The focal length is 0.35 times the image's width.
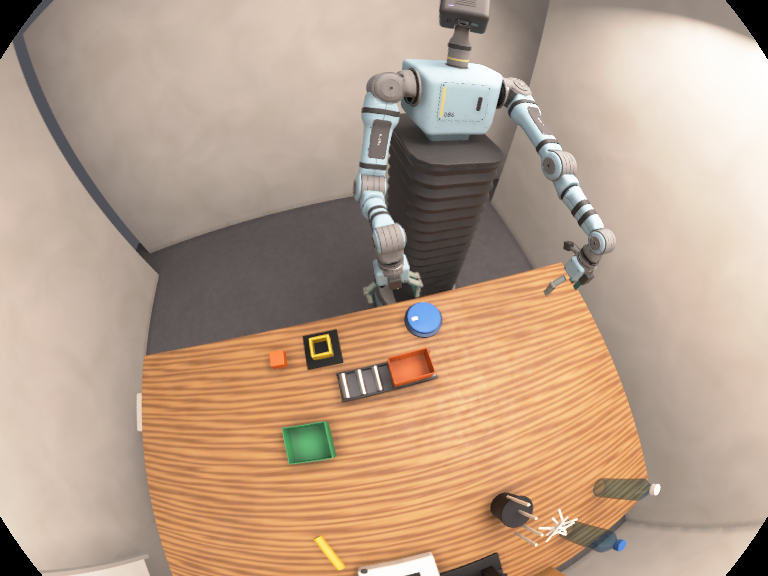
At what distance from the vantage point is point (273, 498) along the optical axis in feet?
1.930

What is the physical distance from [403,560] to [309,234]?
2.110 m

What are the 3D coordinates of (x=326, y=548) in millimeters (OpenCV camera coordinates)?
(-166, 751, 504)

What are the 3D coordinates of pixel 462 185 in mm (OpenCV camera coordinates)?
(242, -316, 764)

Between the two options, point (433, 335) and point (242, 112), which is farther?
point (242, 112)

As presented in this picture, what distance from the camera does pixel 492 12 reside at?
1.044 metres

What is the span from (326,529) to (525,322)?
96.4 cm

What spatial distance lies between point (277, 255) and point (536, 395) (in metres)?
1.917

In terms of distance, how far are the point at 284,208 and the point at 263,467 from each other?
2086 mm

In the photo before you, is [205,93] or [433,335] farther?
[205,93]

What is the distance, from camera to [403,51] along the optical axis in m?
1.297

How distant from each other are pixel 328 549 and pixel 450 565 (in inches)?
14.42

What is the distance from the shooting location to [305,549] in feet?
1.654

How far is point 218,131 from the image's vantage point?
142.0 centimetres

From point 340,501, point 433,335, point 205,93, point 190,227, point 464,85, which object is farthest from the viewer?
point 190,227

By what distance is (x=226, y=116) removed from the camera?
1.353 m

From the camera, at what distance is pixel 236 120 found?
4.622ft

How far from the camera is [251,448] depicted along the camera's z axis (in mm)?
667

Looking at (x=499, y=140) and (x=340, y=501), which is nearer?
(x=340, y=501)

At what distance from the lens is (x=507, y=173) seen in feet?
6.360

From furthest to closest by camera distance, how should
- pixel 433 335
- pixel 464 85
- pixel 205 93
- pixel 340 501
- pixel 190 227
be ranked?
pixel 190 227 > pixel 205 93 > pixel 433 335 > pixel 340 501 > pixel 464 85

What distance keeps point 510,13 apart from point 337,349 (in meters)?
2.406

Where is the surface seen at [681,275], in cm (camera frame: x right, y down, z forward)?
(139.5, -5.9, 70.1)
